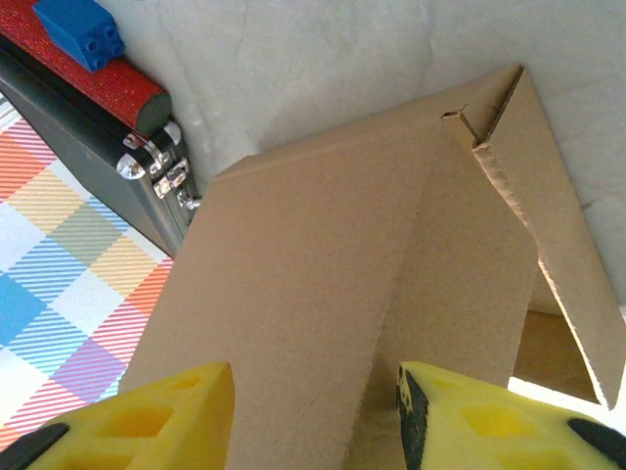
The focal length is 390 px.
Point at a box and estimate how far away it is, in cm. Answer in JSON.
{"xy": [364, 247], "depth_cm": 11.7}
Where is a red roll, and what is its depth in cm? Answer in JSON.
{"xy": [120, 88], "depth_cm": 28.4}
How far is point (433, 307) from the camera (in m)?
0.109
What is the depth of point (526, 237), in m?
0.133
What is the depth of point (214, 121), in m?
0.290
